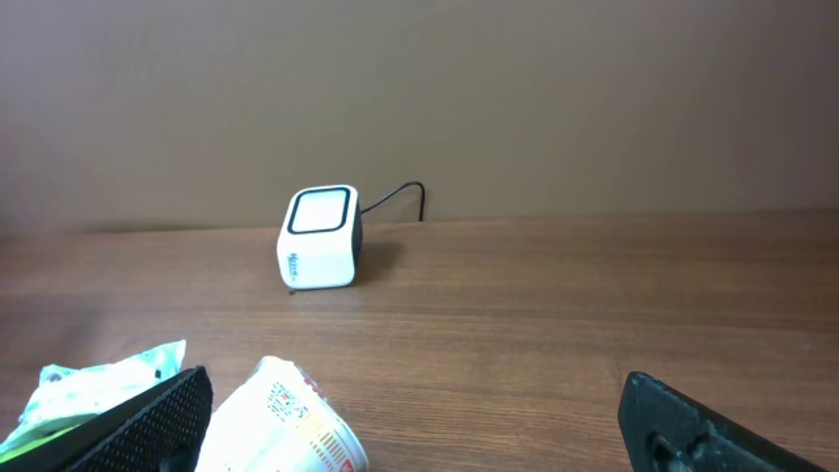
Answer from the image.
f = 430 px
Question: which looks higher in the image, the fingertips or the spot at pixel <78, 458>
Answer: The fingertips are higher in the image.

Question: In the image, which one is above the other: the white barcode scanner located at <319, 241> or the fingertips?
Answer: In the image, the white barcode scanner located at <319, 241> is above the fingertips.

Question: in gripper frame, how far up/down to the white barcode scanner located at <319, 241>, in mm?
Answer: The up/down offset of the white barcode scanner located at <319, 241> from the tool axis, in the gripper's own frame, is 138 mm down.

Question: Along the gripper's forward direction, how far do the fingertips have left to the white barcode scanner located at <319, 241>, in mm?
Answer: The forward offset of the white barcode scanner located at <319, 241> from the gripper's fingertips along the tool axis is 365 mm.

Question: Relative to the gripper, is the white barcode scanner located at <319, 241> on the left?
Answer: Yes.

